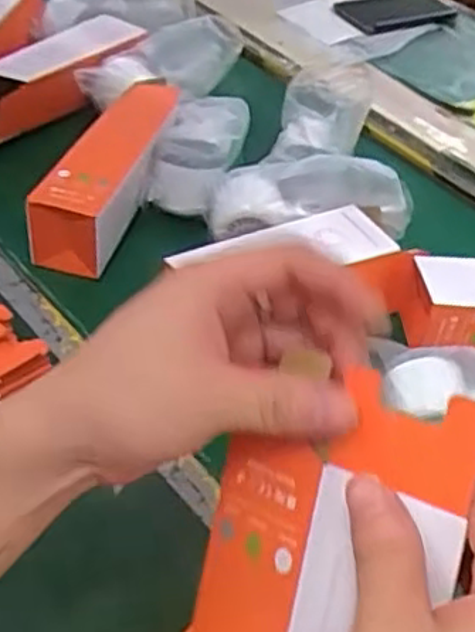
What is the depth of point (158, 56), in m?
0.788
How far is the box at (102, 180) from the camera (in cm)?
69.7
